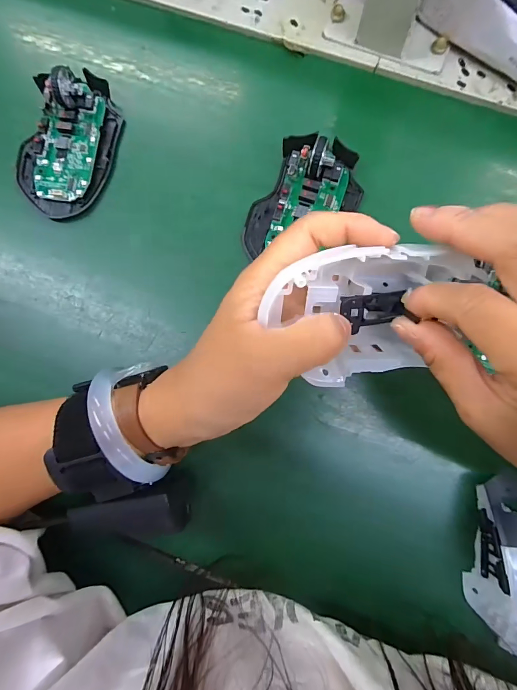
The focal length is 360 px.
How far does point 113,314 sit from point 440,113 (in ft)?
1.001

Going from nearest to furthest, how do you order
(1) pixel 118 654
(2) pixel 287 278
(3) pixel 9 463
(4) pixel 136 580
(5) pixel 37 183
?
(2) pixel 287 278
(1) pixel 118 654
(3) pixel 9 463
(4) pixel 136 580
(5) pixel 37 183

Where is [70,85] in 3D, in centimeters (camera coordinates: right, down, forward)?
(-14.1, -19.4, 27.2)

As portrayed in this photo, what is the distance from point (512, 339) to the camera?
12.5 centimetres

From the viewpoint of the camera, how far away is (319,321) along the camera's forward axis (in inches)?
5.95

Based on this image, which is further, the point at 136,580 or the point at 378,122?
the point at 378,122

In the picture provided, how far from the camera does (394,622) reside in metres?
0.249

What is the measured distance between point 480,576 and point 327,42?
409mm

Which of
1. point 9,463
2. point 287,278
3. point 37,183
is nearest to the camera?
point 287,278

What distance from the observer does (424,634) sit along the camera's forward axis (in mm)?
241

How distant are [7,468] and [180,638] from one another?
142 mm

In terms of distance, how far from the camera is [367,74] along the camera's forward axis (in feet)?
0.935

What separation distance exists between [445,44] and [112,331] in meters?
0.335

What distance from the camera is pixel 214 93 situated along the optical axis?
0.939ft

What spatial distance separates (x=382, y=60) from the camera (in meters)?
0.285

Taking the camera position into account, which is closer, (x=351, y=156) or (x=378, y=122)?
(x=351, y=156)

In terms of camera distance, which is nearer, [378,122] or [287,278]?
[287,278]

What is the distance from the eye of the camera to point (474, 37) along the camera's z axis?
26.3 cm

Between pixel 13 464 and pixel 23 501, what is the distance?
0.024m

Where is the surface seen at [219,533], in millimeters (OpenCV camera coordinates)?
(-28, 134, 259)

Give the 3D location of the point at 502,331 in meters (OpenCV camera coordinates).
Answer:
(0.086, -0.005, 0.128)

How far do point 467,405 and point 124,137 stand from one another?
302 millimetres

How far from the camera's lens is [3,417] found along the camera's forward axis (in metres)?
0.229
